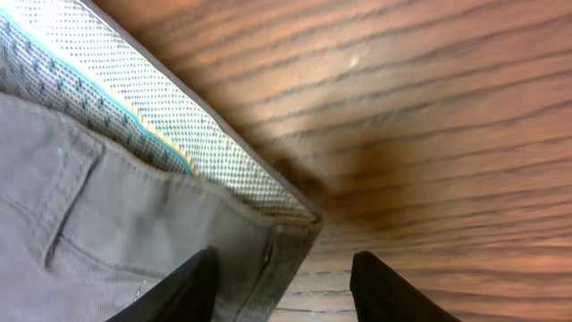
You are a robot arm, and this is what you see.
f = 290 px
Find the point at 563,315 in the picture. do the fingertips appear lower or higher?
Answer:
higher
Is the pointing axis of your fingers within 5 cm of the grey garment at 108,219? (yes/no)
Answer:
no
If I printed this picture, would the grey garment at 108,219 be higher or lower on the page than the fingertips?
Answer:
higher
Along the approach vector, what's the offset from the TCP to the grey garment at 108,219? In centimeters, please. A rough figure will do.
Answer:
3 cm
